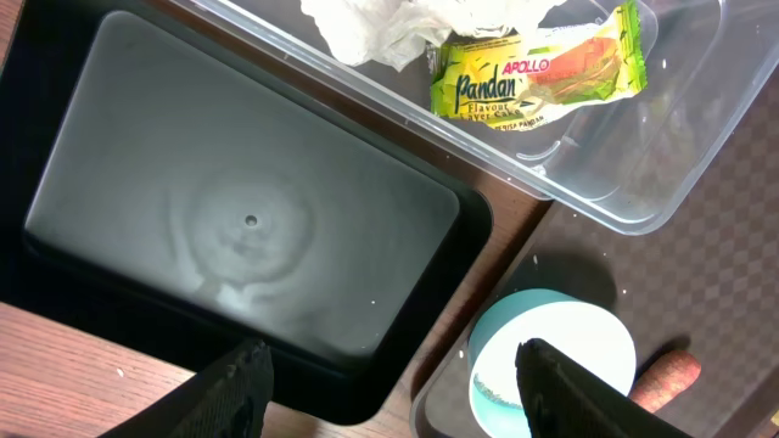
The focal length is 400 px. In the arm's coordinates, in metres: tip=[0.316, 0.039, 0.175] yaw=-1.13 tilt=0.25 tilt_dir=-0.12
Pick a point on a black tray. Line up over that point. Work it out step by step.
Black tray: at (55, 286)
Spot straight below the gripper: (355, 202)
Error right in the image ≈ -0.193 m
Error up in the image ≈ -0.050 m
Image right, in the arm's axes = (cos(yaw), sin(yaw)) = (cos(-1.13), sin(-1.13)) = (0.427, -0.904)
Image up, in the arm's axes = (-sin(yaw), cos(yaw)) = (0.904, 0.427)
Move = error right * image right + error up * image up = -0.193 * (0.427, -0.904) + (-0.050) * (0.904, 0.427) = (-0.128, 0.153) m
Goal = tip + move = (0.316, 0.039) + (-0.128, 0.153) = (0.188, 0.192) m
Length of the move = sqrt((-0.128)^2 + 0.153^2) = 0.199 m
Lined up already (within 0.02 m)? 0.199 >= 0.02, so no
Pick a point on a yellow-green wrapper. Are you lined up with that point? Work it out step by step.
Yellow-green wrapper: at (502, 86)
Spot straight below the gripper: (355, 202)
Error right in the image ≈ 0.092 m
Error up in the image ≈ 0.077 m
Image right, in the arm's axes = (cos(yaw), sin(yaw)) = (cos(-1.13), sin(-1.13)) = (0.427, -0.904)
Image up, in the arm's axes = (-sin(yaw), cos(yaw)) = (0.904, 0.427)
Move = error right * image right + error up * image up = 0.092 * (0.427, -0.904) + 0.077 * (0.904, 0.427) = (0.109, -0.050) m
Goal = tip + move = (0.316, 0.039) + (0.109, -0.050) = (0.425, -0.011) m
Length of the move = sqrt(0.109^2 + (-0.050)^2) = 0.120 m
Lined up (within 0.02 m)? 0.120 >= 0.02, so no
